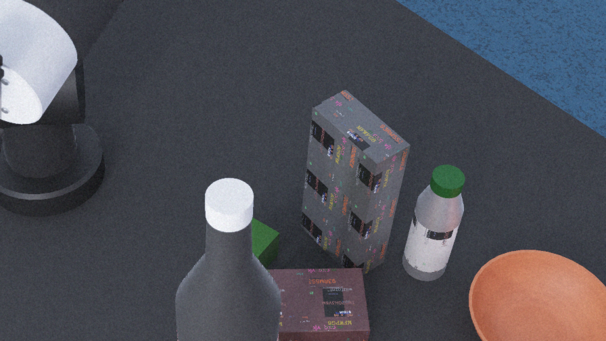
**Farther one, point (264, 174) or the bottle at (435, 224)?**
point (264, 174)

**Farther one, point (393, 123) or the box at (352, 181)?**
point (393, 123)

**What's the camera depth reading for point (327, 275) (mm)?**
839

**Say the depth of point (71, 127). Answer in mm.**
884

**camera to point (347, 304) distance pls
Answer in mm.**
819

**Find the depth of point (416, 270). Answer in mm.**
873

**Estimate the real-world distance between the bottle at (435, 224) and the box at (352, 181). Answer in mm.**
92

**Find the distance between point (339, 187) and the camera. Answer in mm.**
816

